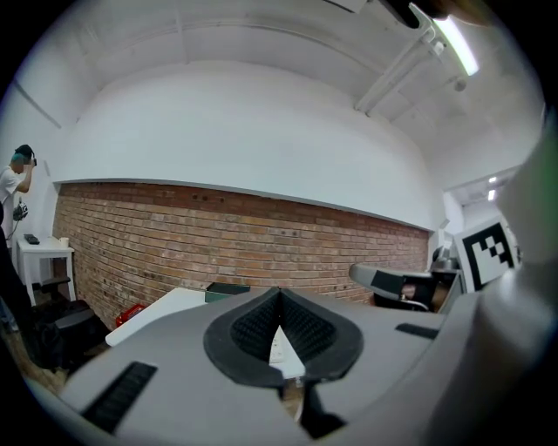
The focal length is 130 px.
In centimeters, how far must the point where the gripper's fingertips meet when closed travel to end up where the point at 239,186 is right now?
74.8

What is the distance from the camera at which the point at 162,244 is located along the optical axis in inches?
28.62

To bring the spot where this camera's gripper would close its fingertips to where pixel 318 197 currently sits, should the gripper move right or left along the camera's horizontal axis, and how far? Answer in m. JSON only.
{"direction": "right", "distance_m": 0.270}

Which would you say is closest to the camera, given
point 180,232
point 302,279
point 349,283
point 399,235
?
point 180,232

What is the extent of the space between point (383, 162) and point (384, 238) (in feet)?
2.74

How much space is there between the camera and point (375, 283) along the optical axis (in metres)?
0.12

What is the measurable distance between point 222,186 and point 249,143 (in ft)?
1.19

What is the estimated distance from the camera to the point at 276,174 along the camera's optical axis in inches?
32.56

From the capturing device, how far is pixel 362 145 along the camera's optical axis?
1.10 metres

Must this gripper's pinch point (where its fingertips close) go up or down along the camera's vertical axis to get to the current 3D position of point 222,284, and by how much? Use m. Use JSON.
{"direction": "down", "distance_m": 0.346}

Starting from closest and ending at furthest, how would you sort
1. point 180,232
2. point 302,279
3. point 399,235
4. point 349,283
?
1. point 180,232
2. point 302,279
3. point 349,283
4. point 399,235

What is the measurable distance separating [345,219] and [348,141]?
755 mm

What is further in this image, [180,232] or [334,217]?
[334,217]

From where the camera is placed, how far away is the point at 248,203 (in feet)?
2.96

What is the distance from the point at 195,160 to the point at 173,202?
0.34m

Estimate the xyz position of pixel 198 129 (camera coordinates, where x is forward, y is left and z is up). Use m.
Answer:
(0.739, 0.573, 0.675)

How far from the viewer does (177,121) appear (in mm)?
706

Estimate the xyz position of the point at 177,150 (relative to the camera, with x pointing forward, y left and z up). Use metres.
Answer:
(0.692, 0.679, 0.494)

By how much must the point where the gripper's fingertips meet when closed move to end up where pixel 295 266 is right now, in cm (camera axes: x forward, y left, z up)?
(81.1, -11.2, -26.3)

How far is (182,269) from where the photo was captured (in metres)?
0.74

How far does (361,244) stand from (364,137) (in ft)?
3.76

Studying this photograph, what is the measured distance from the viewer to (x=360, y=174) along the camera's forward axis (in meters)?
1.02

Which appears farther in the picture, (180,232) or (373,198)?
(373,198)

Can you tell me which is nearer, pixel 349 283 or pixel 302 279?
pixel 302 279

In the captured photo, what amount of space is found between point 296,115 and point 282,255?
117.3 centimetres

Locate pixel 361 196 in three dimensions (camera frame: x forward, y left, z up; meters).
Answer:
(0.985, -0.692, 0.226)

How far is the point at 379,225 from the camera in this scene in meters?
1.19
